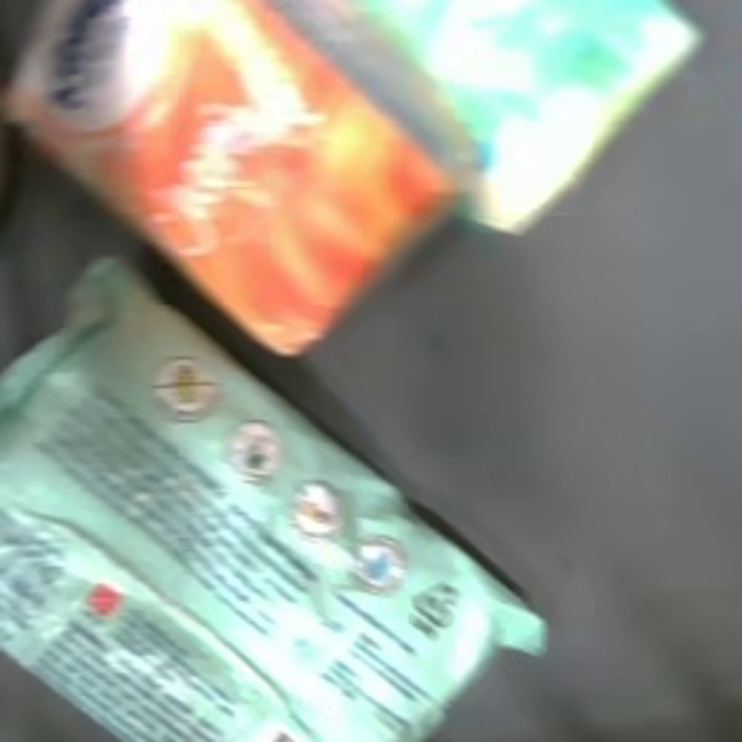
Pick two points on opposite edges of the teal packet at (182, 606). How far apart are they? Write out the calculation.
Physical span ~ 7.5 cm
Opposite edges: (92, 717), (322, 438)
Apparent span = sqrt((322 - 92)**2 + (717 - 438)**2) = 362 px
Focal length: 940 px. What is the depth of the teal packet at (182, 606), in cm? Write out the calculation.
Distance from the camera = focal length * physical span / apparent span = 940 * 7.5 / 362 = 19.5 cm
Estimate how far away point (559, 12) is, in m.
0.179
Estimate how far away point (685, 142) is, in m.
0.211
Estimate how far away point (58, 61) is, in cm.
16.9
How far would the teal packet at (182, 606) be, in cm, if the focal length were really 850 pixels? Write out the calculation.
Distance from the camera = focal length * physical span / apparent span = 850 * 7.5 / 362 = 17.6 cm
